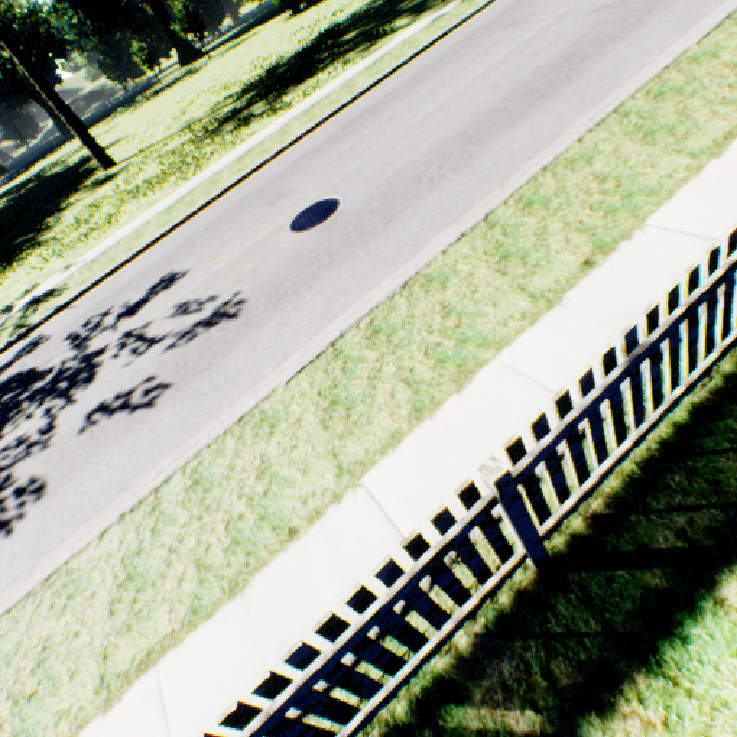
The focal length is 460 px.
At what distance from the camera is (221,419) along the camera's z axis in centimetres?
601

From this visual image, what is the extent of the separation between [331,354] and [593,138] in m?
4.81

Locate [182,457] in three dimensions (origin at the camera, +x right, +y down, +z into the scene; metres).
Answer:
(-2.24, 1.06, 5.66)

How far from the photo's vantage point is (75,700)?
13.5 ft

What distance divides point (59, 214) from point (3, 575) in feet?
73.8

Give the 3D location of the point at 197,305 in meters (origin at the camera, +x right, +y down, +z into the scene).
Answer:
(-3.20, -1.20, 8.60)

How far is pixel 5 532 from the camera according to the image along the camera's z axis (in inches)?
254

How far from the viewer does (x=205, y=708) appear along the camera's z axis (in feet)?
11.8

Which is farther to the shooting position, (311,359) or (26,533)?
(26,533)

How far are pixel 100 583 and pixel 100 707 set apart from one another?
4.01 feet

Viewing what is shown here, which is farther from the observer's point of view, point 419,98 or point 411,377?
point 419,98

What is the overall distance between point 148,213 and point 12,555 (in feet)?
38.2

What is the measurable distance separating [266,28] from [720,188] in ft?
186

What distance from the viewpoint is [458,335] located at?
4.97m

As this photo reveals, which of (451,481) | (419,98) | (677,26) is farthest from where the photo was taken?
(419,98)

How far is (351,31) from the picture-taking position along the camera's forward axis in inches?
871

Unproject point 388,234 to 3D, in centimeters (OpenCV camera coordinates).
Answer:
(32, -216, 729)

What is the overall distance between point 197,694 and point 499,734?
89.7 inches

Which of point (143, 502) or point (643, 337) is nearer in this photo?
point (643, 337)

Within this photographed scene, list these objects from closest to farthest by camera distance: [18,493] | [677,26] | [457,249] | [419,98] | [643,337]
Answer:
[643,337], [457,249], [18,493], [677,26], [419,98]

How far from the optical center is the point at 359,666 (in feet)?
10.8

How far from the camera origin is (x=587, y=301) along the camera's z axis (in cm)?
452

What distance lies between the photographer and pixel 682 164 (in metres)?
5.20
